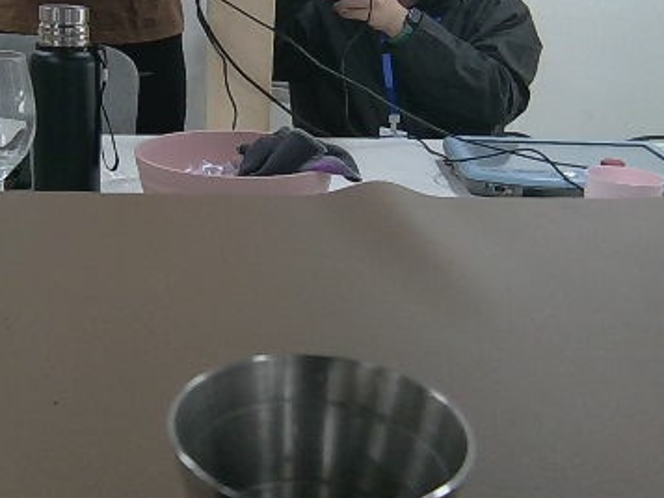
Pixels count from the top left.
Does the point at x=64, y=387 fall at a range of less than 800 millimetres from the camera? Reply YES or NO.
YES
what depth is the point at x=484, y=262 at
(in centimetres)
56.3 centimetres from the camera.
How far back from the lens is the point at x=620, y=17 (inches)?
Estimated at 108.1 inches.
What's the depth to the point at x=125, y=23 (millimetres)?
Around 1561 millimetres.
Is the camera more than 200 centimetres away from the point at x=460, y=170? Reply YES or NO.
NO
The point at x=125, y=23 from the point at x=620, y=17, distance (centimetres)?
Roughly 175.9 centimetres in a straight line.
